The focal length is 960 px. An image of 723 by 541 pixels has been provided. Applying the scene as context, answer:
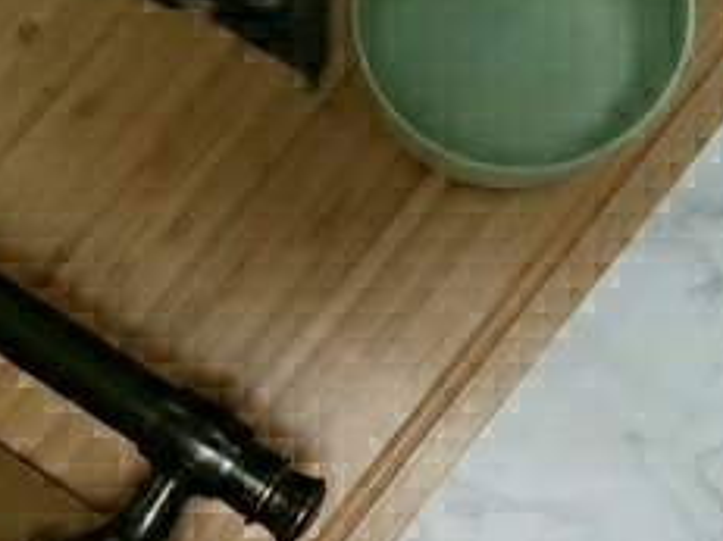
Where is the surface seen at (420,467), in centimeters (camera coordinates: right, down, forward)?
(2.3, 7.5, 36.8)

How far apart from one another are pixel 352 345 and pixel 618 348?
0.349 feet

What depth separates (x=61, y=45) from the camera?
1.248ft

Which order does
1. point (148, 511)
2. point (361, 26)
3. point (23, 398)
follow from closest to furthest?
point (148, 511), point (361, 26), point (23, 398)

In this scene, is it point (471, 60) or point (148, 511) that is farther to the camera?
point (471, 60)

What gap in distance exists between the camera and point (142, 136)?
37.7 cm

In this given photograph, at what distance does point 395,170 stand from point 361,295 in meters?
0.050

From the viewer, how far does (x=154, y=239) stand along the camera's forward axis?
0.374 m

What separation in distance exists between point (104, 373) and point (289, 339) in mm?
89

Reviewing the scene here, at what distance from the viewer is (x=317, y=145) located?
0.376m

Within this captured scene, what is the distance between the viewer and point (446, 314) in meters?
0.371

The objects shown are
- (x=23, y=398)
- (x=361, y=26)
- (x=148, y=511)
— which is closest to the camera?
(x=148, y=511)

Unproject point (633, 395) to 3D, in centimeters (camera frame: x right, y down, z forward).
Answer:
(10.8, 5.0, 38.4)

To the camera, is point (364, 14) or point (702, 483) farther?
point (702, 483)

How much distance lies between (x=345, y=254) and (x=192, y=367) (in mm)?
73

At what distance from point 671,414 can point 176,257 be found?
0.204m

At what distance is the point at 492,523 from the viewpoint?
0.381 metres

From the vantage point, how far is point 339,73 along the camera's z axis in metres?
0.379

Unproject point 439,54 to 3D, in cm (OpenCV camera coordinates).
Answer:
(3.0, -8.3, 37.2)

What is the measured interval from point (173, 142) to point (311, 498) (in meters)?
0.157

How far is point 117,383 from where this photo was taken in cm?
29.8

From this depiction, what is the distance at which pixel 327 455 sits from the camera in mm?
369

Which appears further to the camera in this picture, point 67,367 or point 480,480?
point 480,480
